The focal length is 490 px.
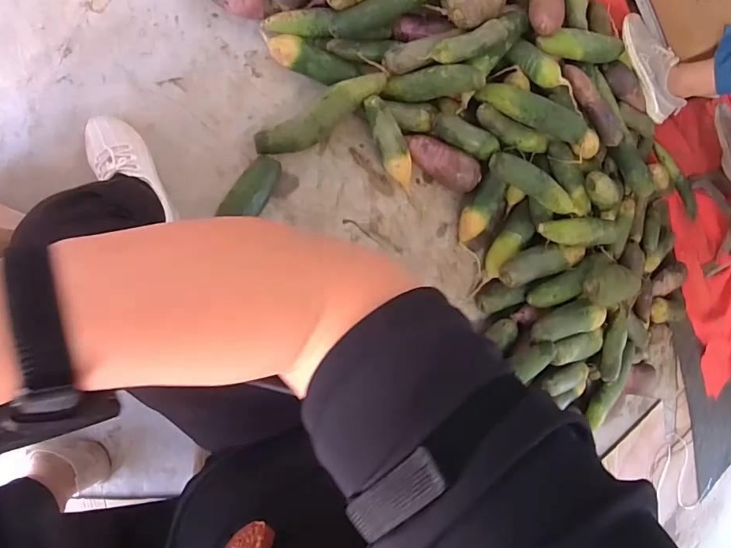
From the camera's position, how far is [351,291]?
18.6cm

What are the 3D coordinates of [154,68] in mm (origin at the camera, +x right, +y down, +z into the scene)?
(-340, -346, 702)

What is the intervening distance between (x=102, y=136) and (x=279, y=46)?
0.32 meters

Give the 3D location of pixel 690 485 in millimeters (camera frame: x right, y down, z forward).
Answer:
(991, 608, 1089)

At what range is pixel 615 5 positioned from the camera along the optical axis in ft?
3.17

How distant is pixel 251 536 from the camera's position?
25.6 centimetres

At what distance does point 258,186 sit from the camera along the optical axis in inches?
27.88

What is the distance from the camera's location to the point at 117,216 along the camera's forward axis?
332mm

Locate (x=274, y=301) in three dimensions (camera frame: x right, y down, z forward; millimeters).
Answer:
(-32, 10, 171)

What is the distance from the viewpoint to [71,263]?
14.5 cm

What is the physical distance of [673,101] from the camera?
0.89m

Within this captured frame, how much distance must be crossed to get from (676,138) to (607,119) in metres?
0.49

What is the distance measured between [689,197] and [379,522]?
121.0 centimetres

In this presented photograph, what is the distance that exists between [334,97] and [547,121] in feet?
1.16

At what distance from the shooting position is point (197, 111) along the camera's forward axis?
72.6 centimetres

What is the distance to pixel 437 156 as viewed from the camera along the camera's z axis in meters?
0.79
